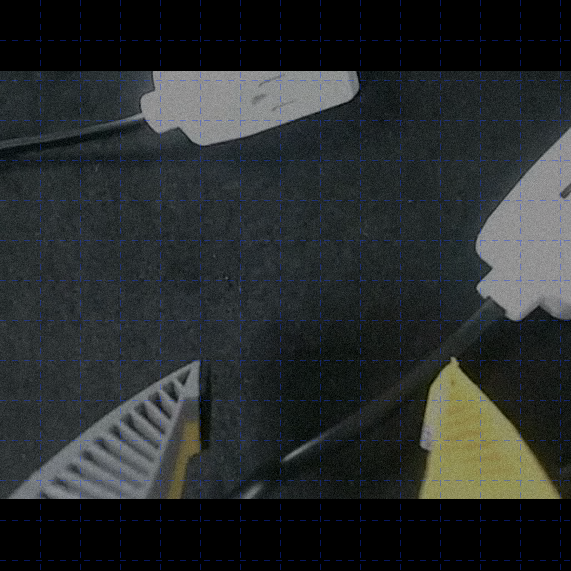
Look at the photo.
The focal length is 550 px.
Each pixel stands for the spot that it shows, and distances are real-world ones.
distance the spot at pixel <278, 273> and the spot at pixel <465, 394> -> 5.9 centimetres
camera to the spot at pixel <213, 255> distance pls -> 15.6 centimetres
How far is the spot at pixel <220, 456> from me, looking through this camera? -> 14.5 centimetres
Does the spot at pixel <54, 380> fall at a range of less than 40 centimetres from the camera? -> Yes
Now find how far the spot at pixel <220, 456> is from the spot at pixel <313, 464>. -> 2.5 centimetres
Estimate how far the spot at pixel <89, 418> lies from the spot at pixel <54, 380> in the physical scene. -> 1.7 centimetres
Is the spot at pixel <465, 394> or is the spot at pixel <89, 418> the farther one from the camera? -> The spot at pixel <89, 418>
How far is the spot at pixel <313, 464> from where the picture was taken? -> 13.8 centimetres
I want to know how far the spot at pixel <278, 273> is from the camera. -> 15.1 centimetres
